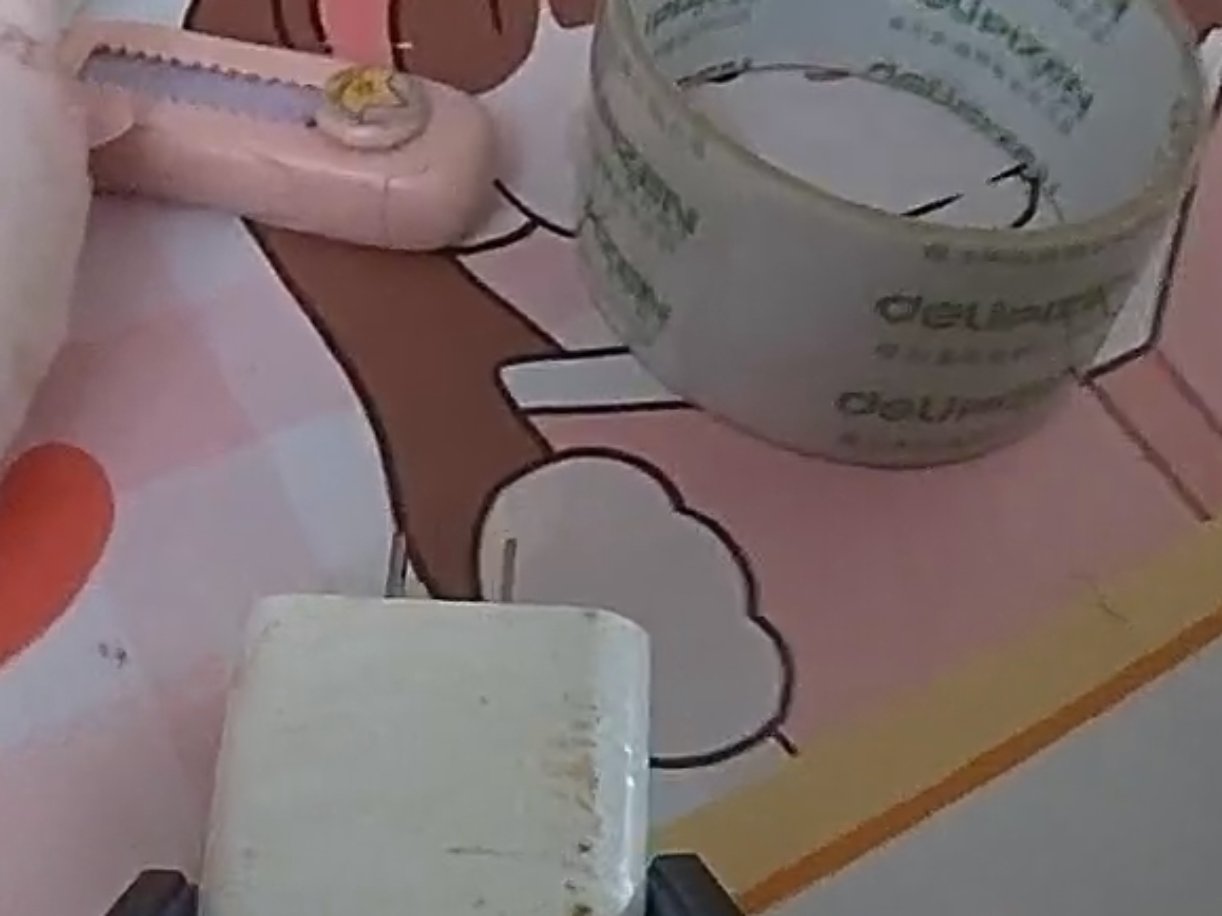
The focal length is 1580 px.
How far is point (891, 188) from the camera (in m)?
0.233
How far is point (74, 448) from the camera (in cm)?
20.4
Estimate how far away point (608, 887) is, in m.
0.137
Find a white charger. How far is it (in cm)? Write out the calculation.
Position in the image: (429, 860)
Edges: (204, 856), (645, 881)
Span in pixels = sqrt((645 - 204)^2 + (881 - 856)^2) = 442 px
Actual span: about 4.0 cm
Depth = focal length * actual span / span in pixels = 1580 * 4.0 / 442 = 14.3 cm
